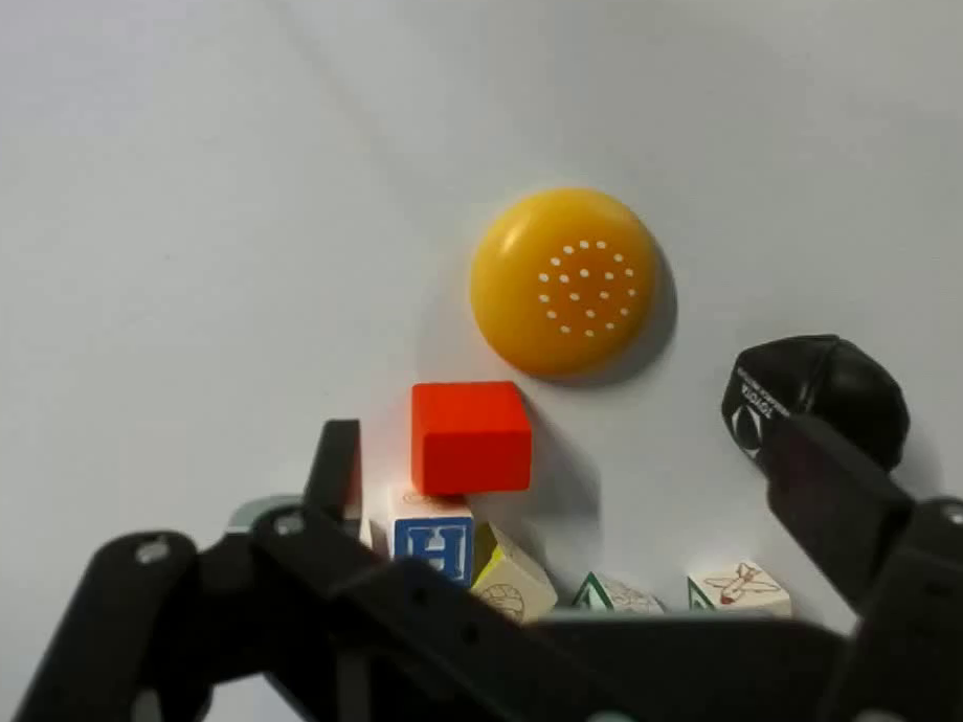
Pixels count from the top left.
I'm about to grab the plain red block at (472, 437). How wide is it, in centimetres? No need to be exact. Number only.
4
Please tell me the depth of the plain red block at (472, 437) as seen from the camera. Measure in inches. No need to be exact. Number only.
11
